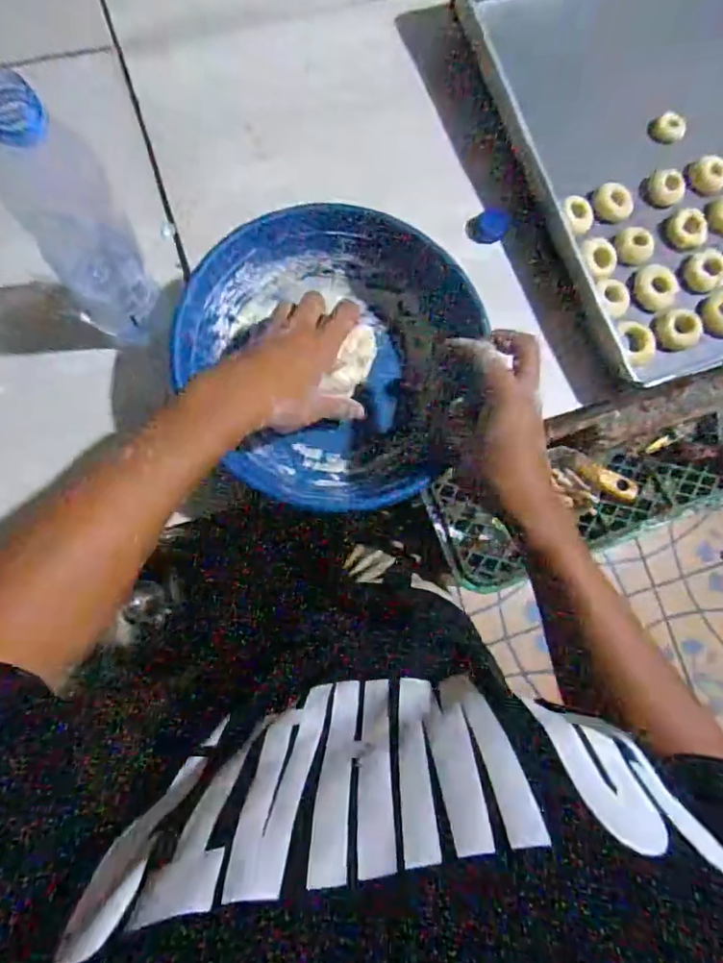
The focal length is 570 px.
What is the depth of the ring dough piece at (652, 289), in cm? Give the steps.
Endpoints: (654, 264), (654, 313)
Actual size ≈ 5.1 cm
Size in pixels = 313 - 264 = 49 px
Distance from the camera = focal length * actual size / size in pixels = 570 * 5.1 / 49 = 59.3 cm
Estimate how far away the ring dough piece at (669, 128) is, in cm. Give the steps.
Endpoints: (647, 128), (687, 128)
Actual size ≈ 4.4 cm
Size in pixels = 687 - 647 = 40 px
Distance from the camera = focal length * actual size / size in pixels = 570 * 4.4 / 40 = 62.7 cm
